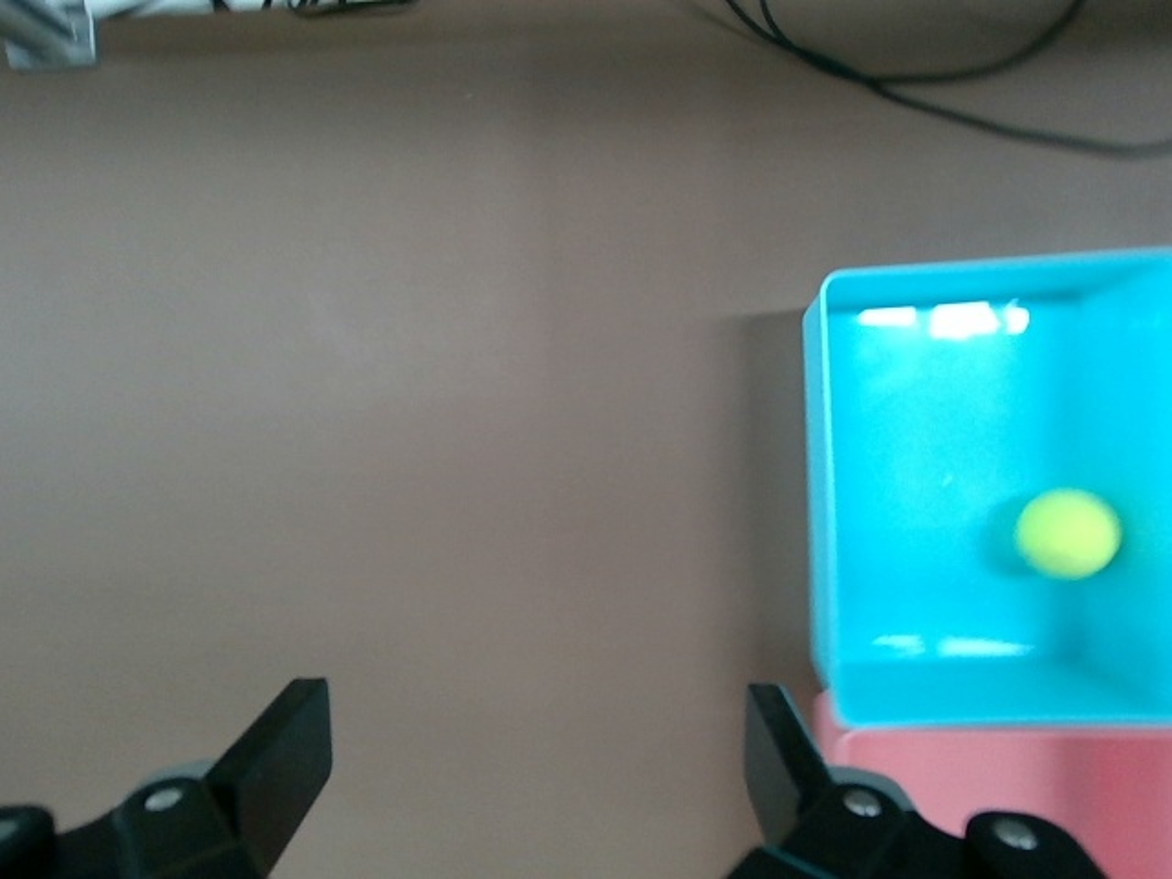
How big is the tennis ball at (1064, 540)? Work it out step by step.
Real size ~ 6.8 cm
Edge pixels: (1048, 574), (1088, 492)
Size in the image = sqrt((1088 - 1048)**2 + (574 - 492)**2) = 91 px
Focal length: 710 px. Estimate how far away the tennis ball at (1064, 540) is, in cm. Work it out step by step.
Distance = focal length * real size / size in the image = 710 * 6.8 / 91 = 53.1 cm
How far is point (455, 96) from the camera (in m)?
0.586
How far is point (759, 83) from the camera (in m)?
0.566
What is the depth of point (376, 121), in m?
0.592
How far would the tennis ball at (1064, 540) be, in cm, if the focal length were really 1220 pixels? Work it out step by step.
Distance = focal length * real size / size in the image = 1220 * 6.8 / 91 = 91.2 cm
